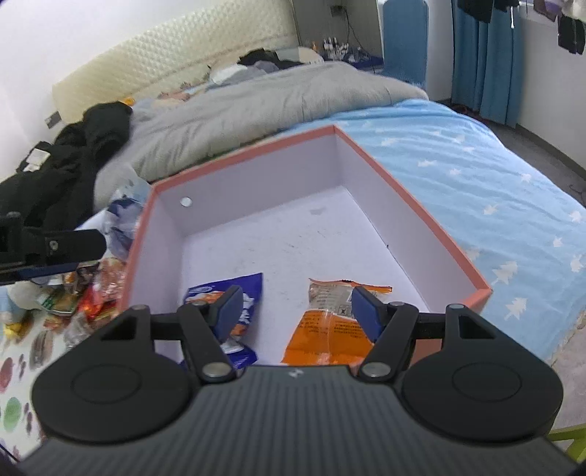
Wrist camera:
Input: Guess how far the spot at pixel (129, 252) is from the lens. Measure in mm. No need to be exact.
Output: around 390 mm
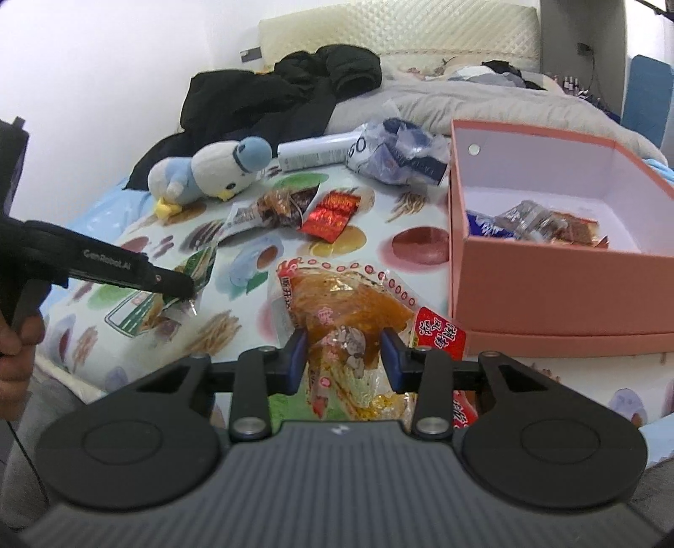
Input: Guess how far the spot at pixel (378, 341) is from the lens. Measure in mm. No need to be exact.
Output: around 131 mm
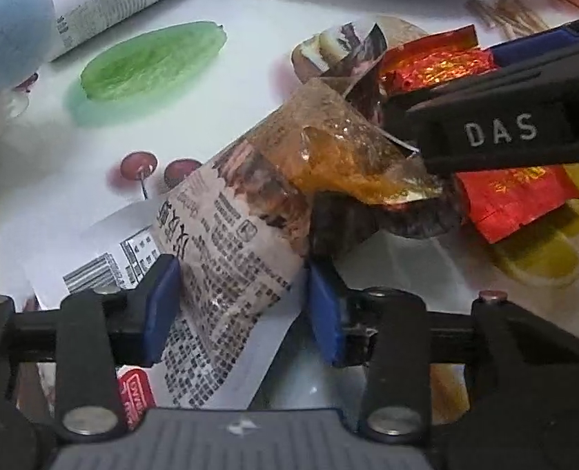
Input: Guess how far the spot at pixel (344, 271) is from the lens. Measure in mm. No need to be exact.
Output: around 193 mm
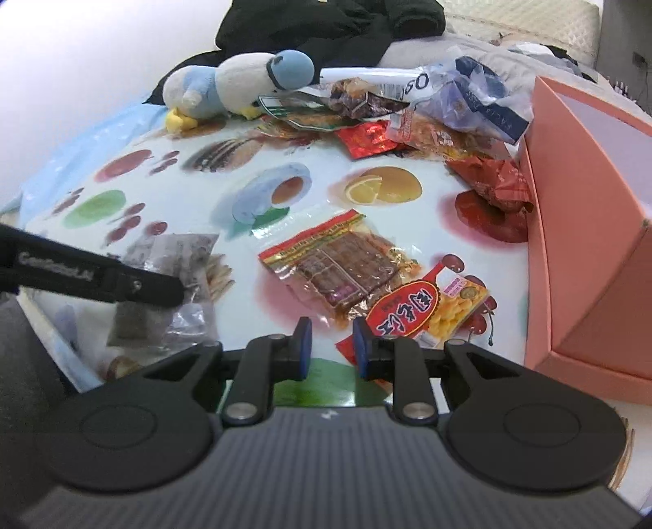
Input: Guess how far the spot at pixel (517, 392) is from the lens. Measure in mm. No need to be exact.
Output: around 55 mm
